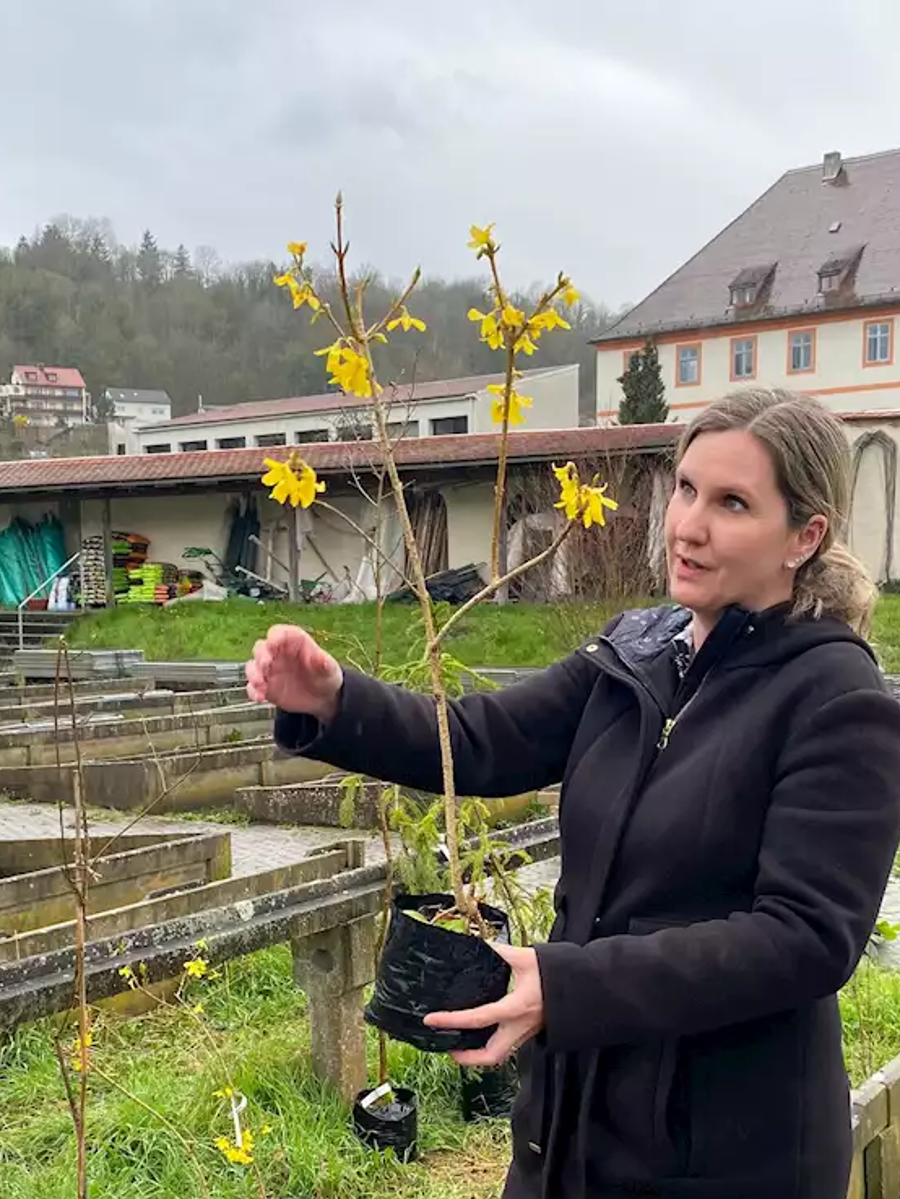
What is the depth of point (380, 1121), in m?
4.102
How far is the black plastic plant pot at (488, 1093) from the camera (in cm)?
454.7
